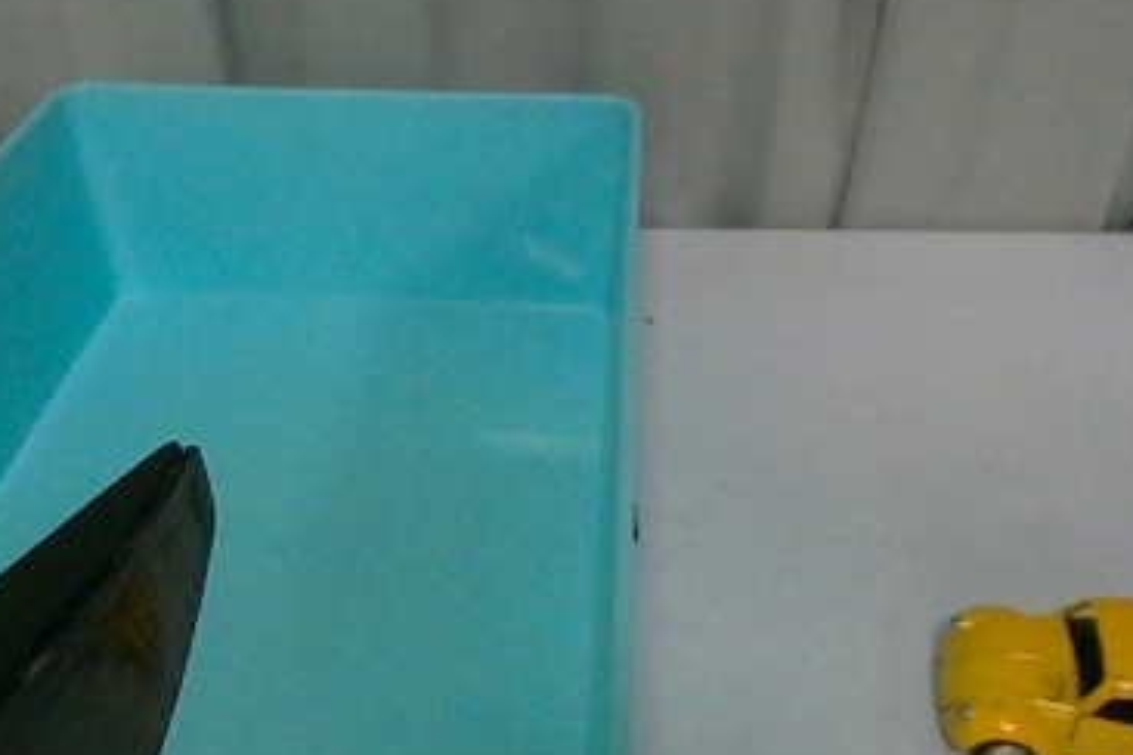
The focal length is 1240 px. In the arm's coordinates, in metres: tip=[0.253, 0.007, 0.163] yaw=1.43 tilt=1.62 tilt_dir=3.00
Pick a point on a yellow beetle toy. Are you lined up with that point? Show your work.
Yellow beetle toy: pixel (1112, 694)
Where the gripper would land, going straight down: below the image
Error right in the image ≈ 0.143 m
Error up in the image ≈ 0.153 m
Image right, in the arm's axes = (cos(yaw), sin(yaw)) = (cos(1.43), sin(1.43)) = (0.140, 0.990)
Image up, in the arm's axes = (-sin(yaw), cos(yaw)) = (-0.990, 0.140)
Move = error right · image right + error up · image up = 0.143 · (0.140, 0.990) + 0.153 · (-0.990, 0.140) = (-0.131, 0.163) m
Target = tip + move = (0.253, 0.007) + (-0.131, 0.163) = (0.122, 0.170) m
Length of the move = √((-0.131)² + 0.163²) = 0.209 m
Lined up (within 0.02 m)? 0.209 ≥ 0.02, so no
